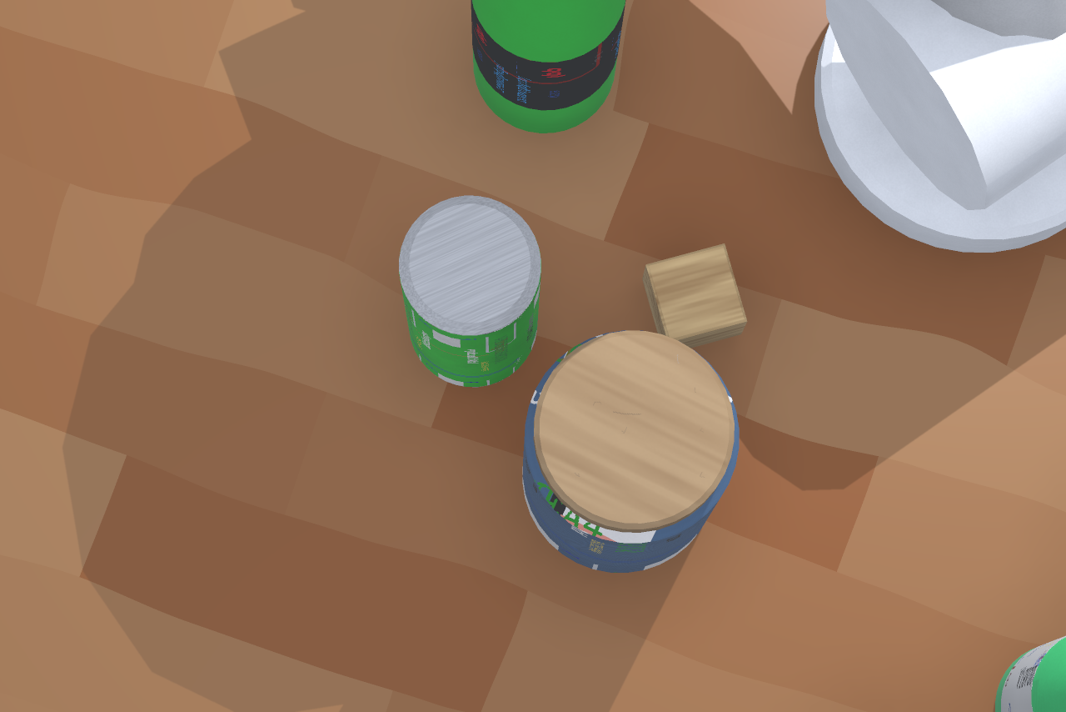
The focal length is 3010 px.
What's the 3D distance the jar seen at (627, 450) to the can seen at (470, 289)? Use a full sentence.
As the crow flies, the jar seen at (627, 450) to the can seen at (470, 289) is 0.085 m.
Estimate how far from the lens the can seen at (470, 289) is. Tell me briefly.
The depth of the can seen at (470, 289) is 1.116 m.
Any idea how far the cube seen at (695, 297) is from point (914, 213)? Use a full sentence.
The actual distance between the cube seen at (695, 297) and point (914, 213) is close to 0.096 m.
